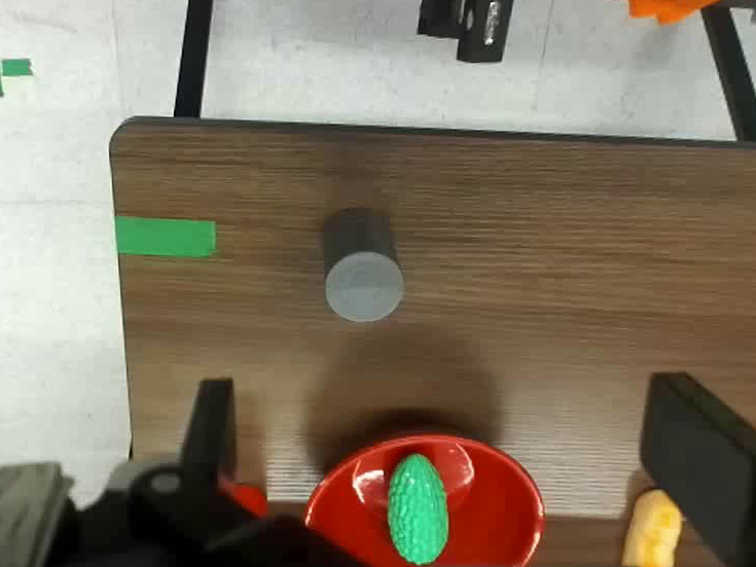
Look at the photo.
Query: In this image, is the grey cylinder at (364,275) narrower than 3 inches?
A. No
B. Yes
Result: B
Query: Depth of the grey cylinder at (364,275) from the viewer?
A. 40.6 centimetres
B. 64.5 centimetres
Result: A
